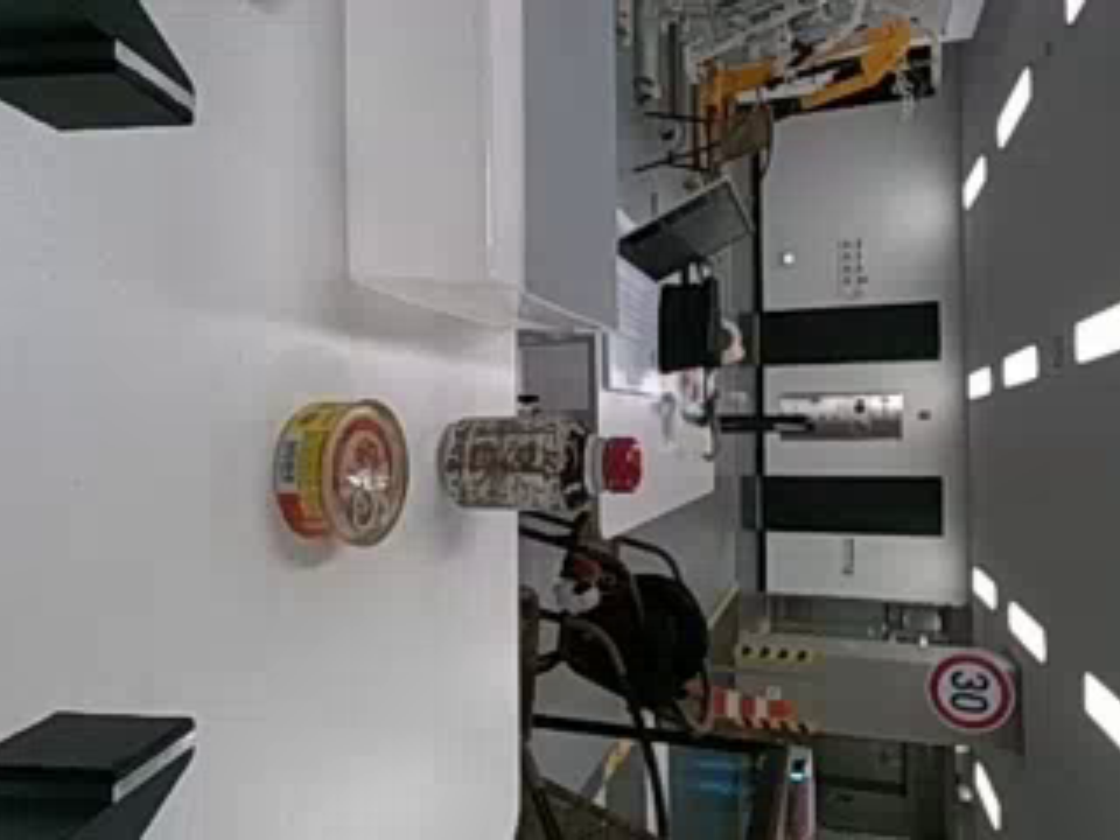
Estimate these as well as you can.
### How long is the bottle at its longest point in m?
0.135 meters

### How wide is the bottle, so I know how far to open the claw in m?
0.065 meters

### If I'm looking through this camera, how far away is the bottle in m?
0.509 meters

